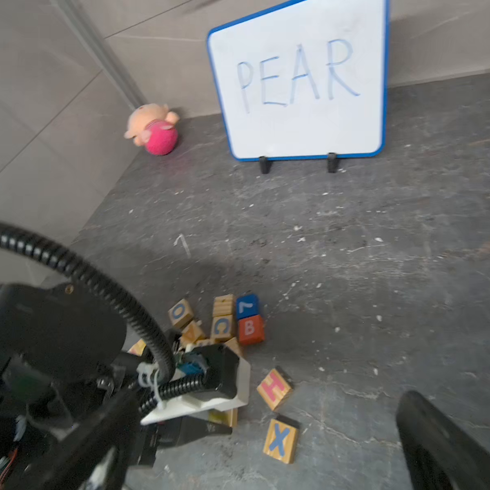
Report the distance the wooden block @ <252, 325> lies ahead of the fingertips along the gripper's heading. 22.1 centimetres
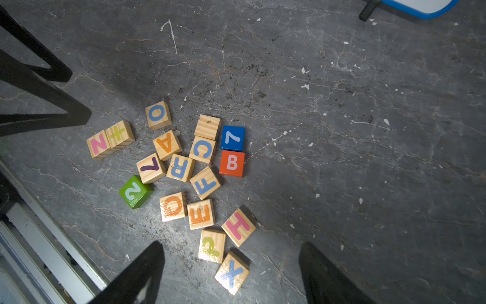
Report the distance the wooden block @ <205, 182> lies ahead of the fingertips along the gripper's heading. 11.4 centimetres
